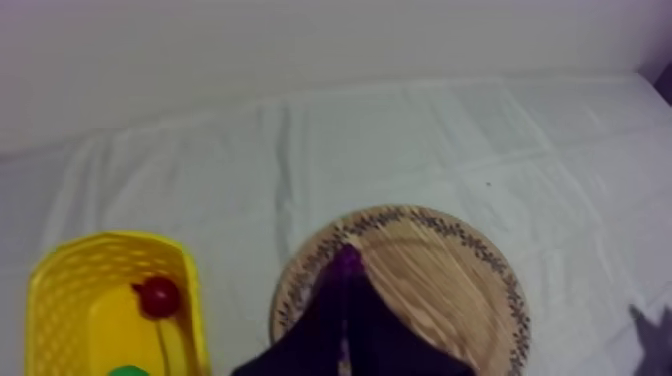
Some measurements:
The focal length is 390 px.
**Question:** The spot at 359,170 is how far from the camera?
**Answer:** The spot at 359,170 sits about 0.577 metres away.

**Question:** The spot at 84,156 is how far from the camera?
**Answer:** The spot at 84,156 sits about 0.554 metres away.

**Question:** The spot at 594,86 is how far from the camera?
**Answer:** The spot at 594,86 sits about 0.772 metres away.

